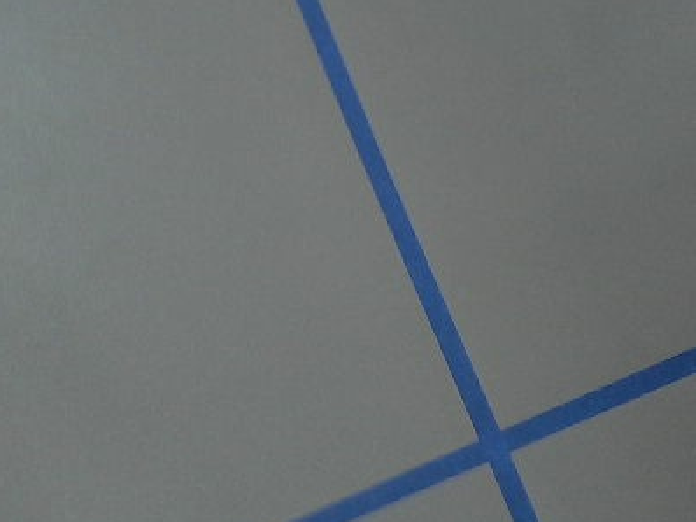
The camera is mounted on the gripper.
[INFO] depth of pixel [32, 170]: 0.404 m.
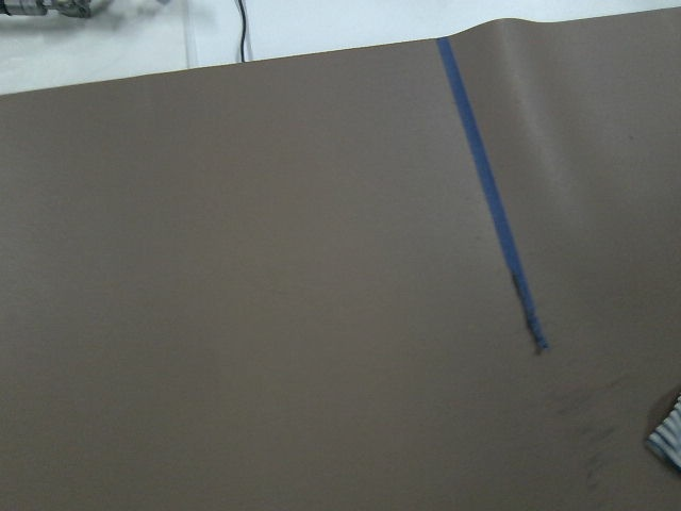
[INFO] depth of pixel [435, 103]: 0.380 m.
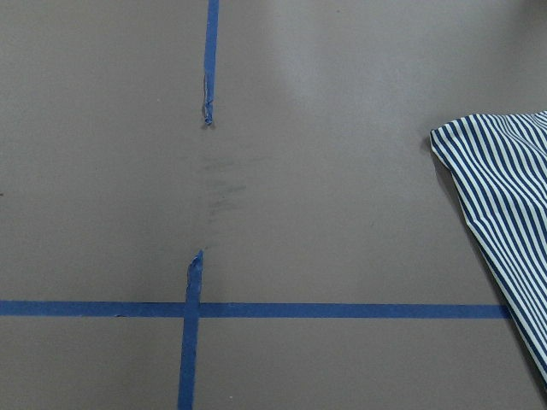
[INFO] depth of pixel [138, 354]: 0.262 m.
